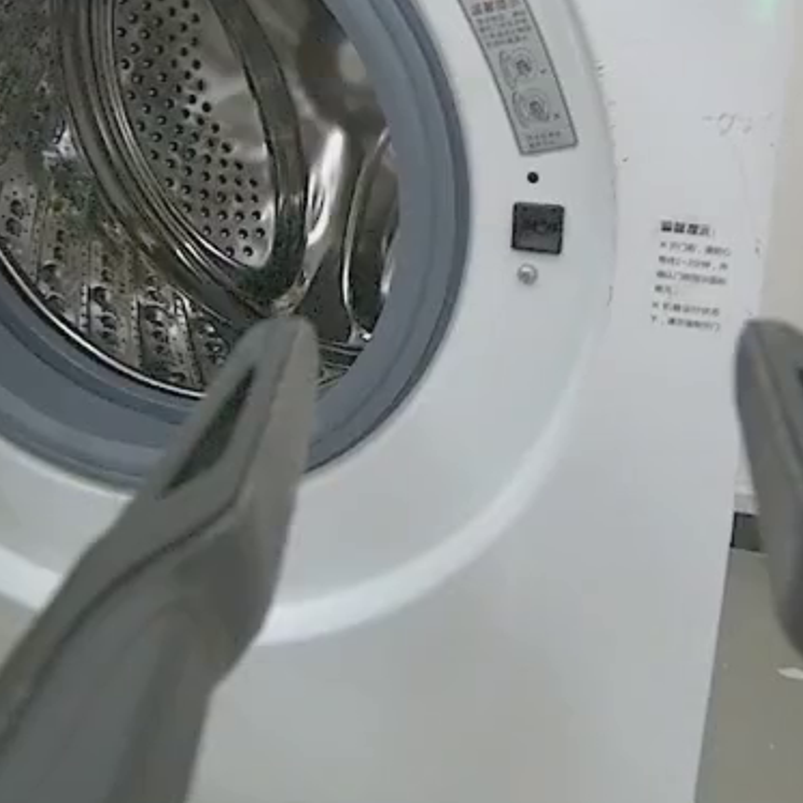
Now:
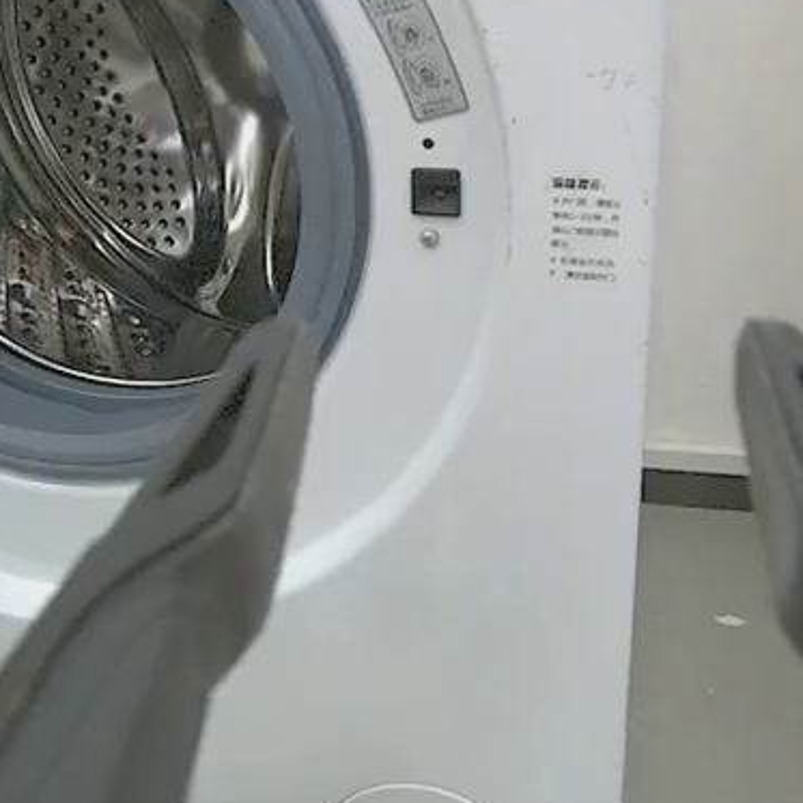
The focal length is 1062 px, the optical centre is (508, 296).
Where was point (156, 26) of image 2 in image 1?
[249, 38]
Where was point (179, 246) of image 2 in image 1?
[258, 256]
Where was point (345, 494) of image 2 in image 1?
[426, 524]
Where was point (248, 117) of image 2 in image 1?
[334, 132]
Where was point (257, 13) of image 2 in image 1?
[369, 38]
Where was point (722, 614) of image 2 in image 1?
[786, 667]
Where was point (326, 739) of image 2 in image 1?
[385, 773]
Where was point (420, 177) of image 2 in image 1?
[522, 212]
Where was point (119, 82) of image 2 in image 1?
[209, 91]
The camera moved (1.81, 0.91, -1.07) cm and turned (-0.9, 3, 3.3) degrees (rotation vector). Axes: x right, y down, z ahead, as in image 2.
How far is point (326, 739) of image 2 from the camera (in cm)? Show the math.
Match in image 1: (385, 773)
Lens distortion: small
Corrected for the turn = (385, 773) rotated by (0.9, -3, -3.3) degrees = (357, 764)
Shift in x = 357 - 326 = 31 px
Pixels from centre = 357 - 508 = -151 px
Depth = (focal length * move right - pixels from centre * move ahead) / shift = (1062 * 1.81 - (-151) * (-1.07)) / 31 = (1922.22 - 161.57) / 31 = 1760.65 / 31 = 56.8 cm
